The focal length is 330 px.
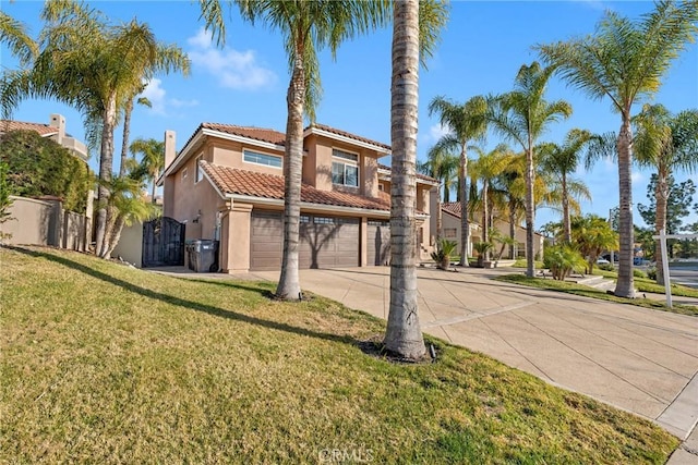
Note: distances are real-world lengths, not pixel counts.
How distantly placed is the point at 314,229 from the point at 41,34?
443 inches

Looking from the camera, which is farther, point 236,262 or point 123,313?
point 236,262

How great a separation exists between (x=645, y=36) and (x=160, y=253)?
21.6 meters

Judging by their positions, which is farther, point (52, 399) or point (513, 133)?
point (513, 133)

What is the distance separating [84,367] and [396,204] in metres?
4.16

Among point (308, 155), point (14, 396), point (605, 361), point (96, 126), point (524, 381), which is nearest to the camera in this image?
point (14, 396)

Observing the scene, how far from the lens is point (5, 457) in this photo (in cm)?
237

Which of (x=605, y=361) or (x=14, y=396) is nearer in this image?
(x=14, y=396)

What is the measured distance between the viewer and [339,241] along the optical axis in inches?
667

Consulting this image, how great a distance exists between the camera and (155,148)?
33.4 metres

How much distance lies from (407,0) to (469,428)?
569cm

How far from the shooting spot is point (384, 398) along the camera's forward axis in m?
3.62

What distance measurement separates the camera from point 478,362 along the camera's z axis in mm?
4762

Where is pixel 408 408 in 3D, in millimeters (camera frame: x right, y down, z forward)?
(621, 1845, 3455)

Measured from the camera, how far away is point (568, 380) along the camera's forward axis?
4.60m

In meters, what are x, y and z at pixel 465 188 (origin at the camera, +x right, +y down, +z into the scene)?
(7.41, -2.78, 21.11)

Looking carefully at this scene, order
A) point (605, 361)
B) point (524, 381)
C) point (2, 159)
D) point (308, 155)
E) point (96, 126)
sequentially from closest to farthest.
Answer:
point (524, 381) → point (605, 361) → point (2, 159) → point (96, 126) → point (308, 155)

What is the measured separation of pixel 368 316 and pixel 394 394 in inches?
129

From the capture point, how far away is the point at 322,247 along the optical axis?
16.3 meters

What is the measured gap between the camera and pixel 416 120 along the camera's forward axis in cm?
496

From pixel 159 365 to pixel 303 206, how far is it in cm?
1146

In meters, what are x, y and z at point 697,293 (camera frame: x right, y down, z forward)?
(16.18, 2.84, 15.37)

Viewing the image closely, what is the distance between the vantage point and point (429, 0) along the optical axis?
25.6ft
